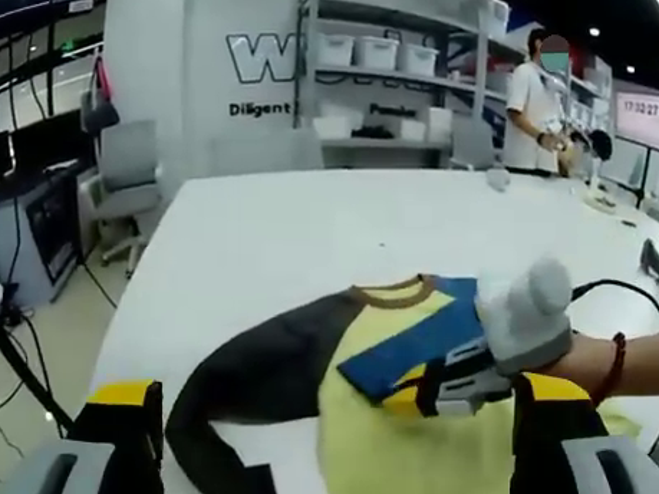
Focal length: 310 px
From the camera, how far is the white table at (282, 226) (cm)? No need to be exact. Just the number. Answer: 67
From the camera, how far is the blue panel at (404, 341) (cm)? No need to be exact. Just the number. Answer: 36
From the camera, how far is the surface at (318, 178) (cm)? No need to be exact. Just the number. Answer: 101
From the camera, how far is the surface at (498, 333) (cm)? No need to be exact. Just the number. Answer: 18
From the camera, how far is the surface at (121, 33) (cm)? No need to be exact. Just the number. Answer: 153
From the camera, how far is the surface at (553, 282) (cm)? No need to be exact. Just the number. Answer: 16
